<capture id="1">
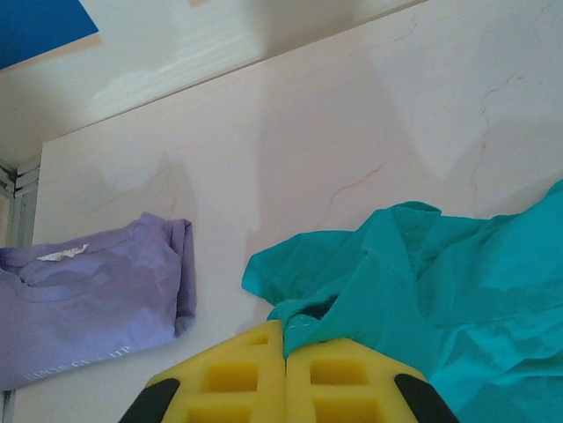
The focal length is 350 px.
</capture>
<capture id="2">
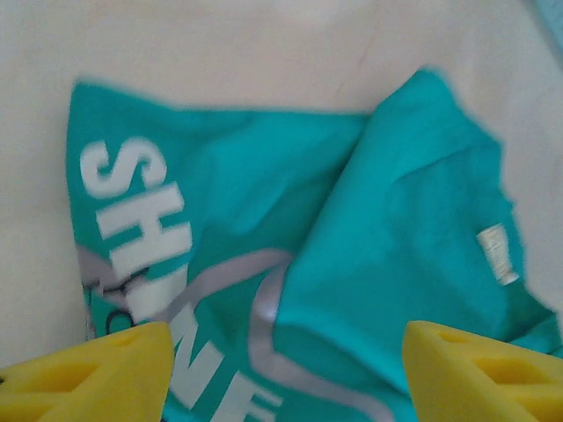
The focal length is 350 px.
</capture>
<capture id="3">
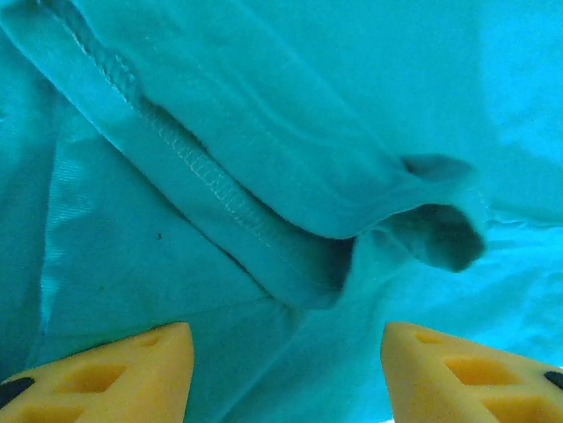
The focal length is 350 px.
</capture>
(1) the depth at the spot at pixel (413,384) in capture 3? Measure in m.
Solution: Looks like 0.074 metres.
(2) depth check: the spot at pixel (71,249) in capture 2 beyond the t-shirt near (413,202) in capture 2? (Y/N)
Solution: N
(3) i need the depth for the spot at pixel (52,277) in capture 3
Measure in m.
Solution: Around 0.082 metres.
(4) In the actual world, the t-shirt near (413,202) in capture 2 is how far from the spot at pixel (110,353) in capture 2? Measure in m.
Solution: It's about 0.209 metres.
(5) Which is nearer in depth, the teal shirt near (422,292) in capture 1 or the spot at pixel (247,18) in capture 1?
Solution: I'd say the teal shirt near (422,292) in capture 1.
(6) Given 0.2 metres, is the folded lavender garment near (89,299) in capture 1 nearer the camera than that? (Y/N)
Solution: N
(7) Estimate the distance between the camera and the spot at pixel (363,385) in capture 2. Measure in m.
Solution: That's 0.169 metres.
